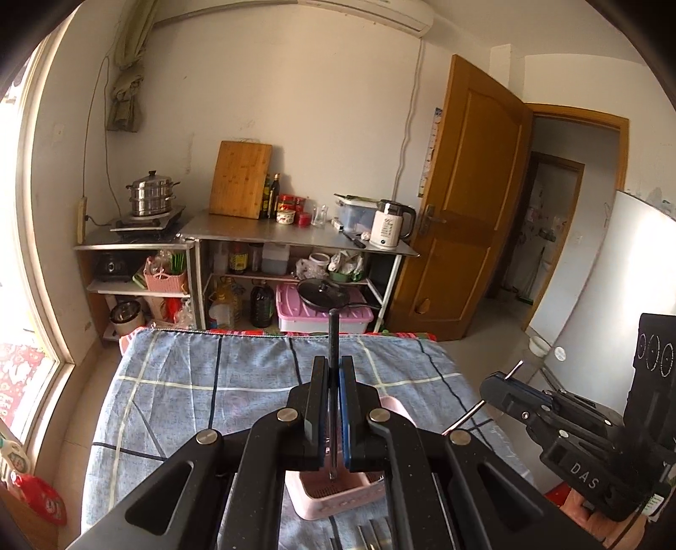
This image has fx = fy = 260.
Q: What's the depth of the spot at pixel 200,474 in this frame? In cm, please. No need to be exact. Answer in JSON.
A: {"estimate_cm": 5}
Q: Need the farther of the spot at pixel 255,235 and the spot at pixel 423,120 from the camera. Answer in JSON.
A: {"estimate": "spot at pixel 423,120"}
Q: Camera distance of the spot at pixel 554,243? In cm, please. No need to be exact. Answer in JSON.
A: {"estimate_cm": 272}
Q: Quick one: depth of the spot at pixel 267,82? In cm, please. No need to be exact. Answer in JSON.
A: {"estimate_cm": 108}
